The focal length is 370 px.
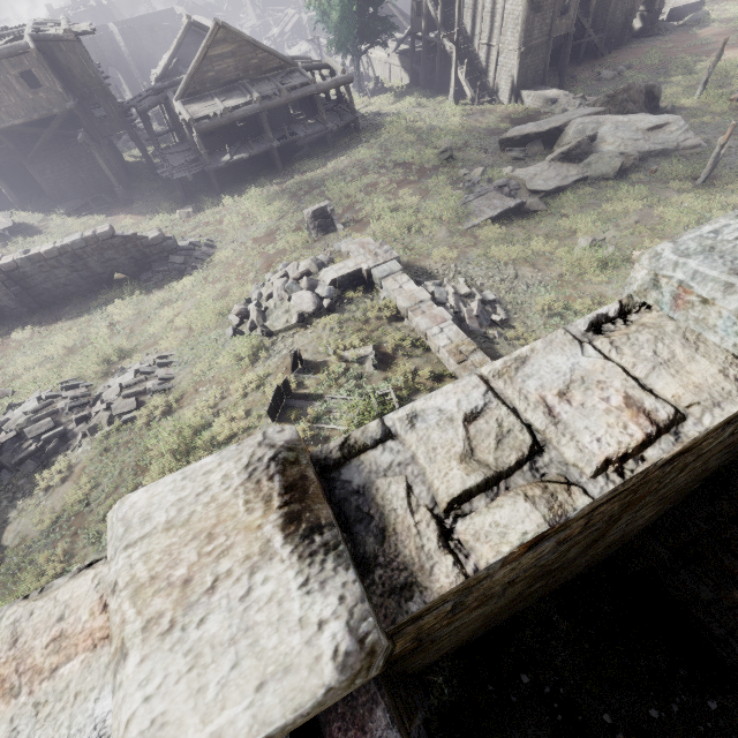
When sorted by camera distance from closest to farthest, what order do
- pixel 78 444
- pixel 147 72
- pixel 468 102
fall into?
pixel 78 444, pixel 468 102, pixel 147 72

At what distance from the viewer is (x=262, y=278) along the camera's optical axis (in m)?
15.2

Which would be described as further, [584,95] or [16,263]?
[584,95]

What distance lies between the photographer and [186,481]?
47.1 inches

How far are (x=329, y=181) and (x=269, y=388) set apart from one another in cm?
1691

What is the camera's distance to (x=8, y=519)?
1005 cm

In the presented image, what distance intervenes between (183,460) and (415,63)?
42.0 metres

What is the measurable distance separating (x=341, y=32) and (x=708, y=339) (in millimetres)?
41844

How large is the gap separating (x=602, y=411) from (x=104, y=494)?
459 inches

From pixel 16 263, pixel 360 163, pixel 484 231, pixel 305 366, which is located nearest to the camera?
pixel 305 366

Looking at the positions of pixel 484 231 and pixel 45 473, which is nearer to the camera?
pixel 45 473

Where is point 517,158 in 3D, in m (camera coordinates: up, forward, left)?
(12.22, 21.42, -8.60)

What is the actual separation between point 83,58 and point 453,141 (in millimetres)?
24738

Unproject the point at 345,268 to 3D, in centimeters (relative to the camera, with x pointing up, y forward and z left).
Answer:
(339, 1238, 79)

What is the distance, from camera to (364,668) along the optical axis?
855 mm

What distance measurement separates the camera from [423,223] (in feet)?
51.2

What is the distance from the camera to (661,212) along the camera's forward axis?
47.5 feet

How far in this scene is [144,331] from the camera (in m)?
15.4

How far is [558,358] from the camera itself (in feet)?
5.08

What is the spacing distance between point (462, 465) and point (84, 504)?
38.2 ft

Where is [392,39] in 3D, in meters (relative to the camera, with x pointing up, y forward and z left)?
(37.28, 41.78, -2.68)

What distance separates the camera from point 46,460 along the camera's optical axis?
443 inches

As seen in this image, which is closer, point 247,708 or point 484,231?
point 247,708
